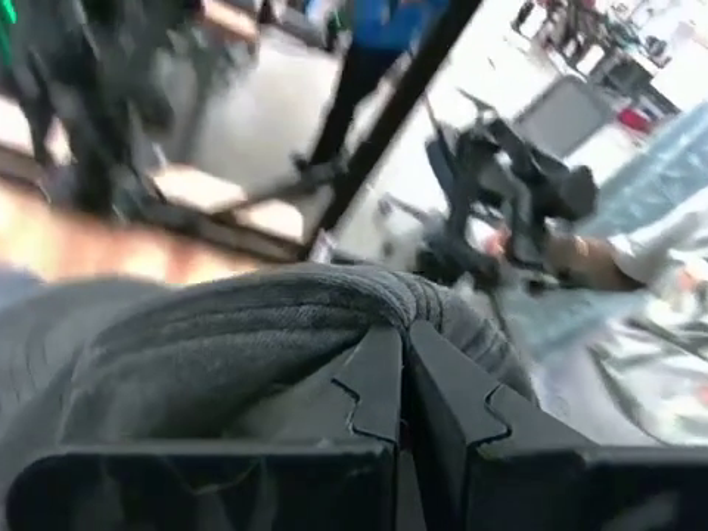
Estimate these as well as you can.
What distance is the surface at (658, 185) from the camera at? Use millimeters.
Answer:
Roughly 2169 mm.
What's nearer the camera in this picture, the surface at (353, 81) or the surface at (226, 189)?
Answer:
The surface at (226, 189), by the look of it.
Give an estimate of the distance between the surface at (292, 180) and the surface at (353, 81). Use millimeters.
Answer:
They're about 1580 mm apart.
Is the surface at (372, 307) less than 56 mm from the camera? (yes/no)
Answer:
No
